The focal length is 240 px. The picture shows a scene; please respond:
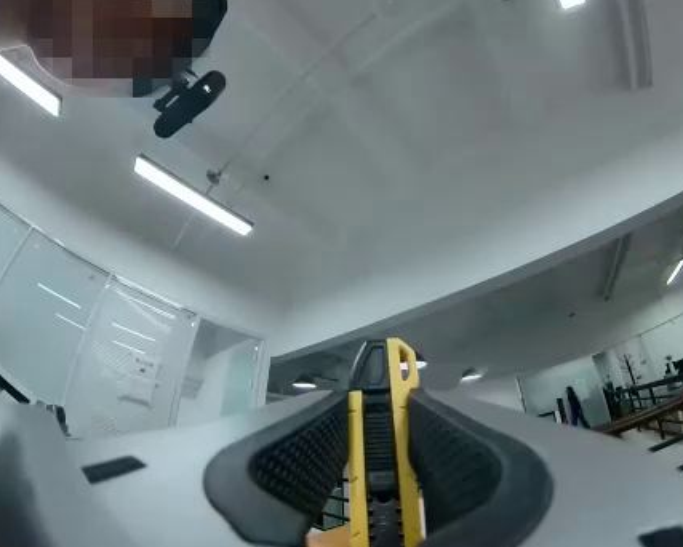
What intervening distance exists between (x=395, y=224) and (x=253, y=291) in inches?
87.86

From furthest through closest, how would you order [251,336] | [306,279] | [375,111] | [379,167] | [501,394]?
[501,394], [306,279], [251,336], [379,167], [375,111]

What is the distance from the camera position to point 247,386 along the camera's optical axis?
2.90 metres

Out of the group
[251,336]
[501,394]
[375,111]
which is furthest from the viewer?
[501,394]

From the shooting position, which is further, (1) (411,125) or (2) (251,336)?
(2) (251,336)

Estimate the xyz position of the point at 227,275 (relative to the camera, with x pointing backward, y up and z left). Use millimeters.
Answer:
(-3333, -33, 1610)

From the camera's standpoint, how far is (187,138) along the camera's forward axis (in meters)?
2.42

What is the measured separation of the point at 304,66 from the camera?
1846 millimetres

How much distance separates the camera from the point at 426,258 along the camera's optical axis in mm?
2115

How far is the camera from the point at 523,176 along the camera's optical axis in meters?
1.69

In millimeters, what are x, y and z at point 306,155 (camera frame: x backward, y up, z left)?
(-2577, 1314, 416)

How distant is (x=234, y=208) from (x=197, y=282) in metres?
1.07

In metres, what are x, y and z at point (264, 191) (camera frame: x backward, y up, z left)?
(-2.934, 1.024, 0.975)

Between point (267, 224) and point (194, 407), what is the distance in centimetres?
248.0

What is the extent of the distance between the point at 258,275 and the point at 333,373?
12.900ft

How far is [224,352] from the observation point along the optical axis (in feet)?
9.80

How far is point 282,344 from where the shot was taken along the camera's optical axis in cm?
320.5

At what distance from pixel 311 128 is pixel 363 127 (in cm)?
55.1

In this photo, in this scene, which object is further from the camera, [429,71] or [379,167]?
[379,167]

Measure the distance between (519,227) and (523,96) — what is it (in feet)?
4.95

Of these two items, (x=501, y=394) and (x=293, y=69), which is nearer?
(x=293, y=69)

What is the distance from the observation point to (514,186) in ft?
5.67

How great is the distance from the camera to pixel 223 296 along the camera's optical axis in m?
3.16
